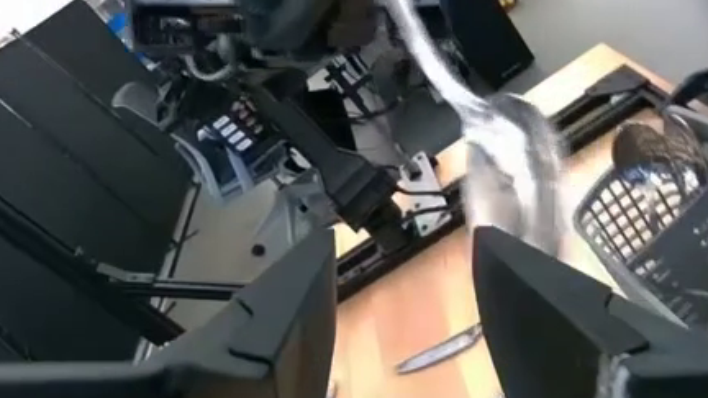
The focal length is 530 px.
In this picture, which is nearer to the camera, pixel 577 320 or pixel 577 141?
pixel 577 320

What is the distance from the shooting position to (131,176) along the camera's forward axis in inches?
134.97

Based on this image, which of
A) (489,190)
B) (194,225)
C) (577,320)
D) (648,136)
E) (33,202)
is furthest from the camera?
(194,225)

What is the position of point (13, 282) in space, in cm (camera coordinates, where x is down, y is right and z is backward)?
(29.5, -121.0, -191.6)

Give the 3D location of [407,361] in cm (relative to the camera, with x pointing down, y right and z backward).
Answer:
(18.6, 6.2, -62.8)

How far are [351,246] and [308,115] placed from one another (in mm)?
259

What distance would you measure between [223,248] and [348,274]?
251.9cm

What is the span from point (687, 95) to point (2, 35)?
138.03 inches

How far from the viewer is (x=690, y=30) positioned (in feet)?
6.351

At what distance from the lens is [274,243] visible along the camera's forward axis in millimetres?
2749

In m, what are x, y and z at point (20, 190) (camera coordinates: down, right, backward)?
(-0.046, -1.790, -2.857)

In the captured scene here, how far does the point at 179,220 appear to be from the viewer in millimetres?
3619

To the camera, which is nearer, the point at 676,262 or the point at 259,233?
the point at 676,262

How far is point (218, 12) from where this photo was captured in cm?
27.3

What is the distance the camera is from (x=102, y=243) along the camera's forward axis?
3157 mm

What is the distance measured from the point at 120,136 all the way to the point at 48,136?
43.9cm

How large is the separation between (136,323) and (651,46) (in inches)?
81.93

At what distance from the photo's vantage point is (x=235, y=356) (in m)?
0.059

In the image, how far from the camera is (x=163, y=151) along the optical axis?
11.937 ft

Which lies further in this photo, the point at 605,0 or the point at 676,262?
the point at 605,0

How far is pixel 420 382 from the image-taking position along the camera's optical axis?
23.50 inches

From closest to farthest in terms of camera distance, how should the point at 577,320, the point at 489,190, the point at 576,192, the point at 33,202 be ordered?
1. the point at 577,320
2. the point at 489,190
3. the point at 576,192
4. the point at 33,202

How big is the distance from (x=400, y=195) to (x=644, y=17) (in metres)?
1.934
